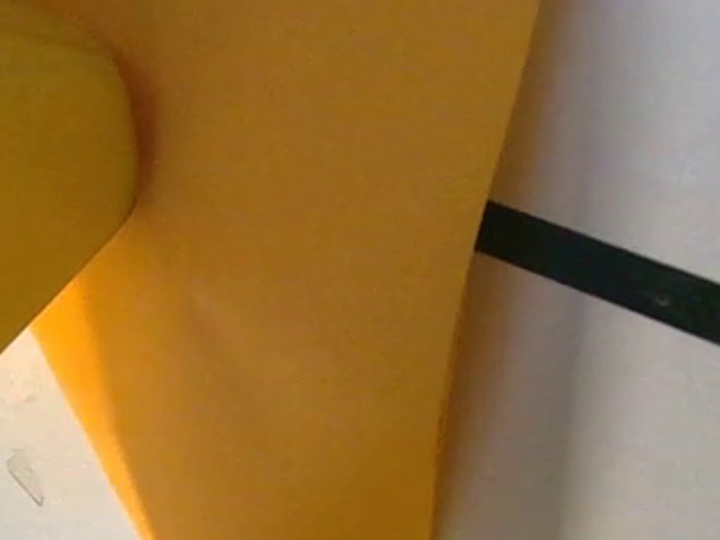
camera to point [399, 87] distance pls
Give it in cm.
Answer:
Around 7.0 centimetres.
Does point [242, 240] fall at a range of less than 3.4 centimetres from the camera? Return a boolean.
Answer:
false
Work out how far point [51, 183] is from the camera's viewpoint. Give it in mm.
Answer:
About 74 millimetres from the camera.
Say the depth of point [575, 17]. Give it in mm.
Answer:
Maybe 65 millimetres.
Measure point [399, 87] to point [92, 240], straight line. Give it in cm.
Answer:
~3.1 centimetres
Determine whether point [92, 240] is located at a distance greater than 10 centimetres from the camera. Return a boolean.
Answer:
false
